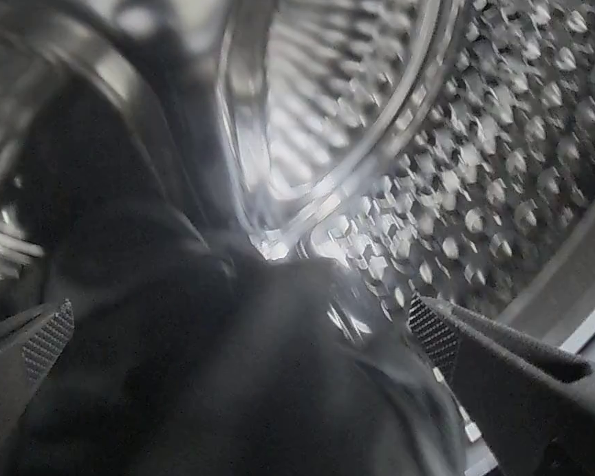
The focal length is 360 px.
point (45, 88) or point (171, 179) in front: point (45, 88)
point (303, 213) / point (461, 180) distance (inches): 5.5
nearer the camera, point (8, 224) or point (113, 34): point (113, 34)
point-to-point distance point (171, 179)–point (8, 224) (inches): 5.7
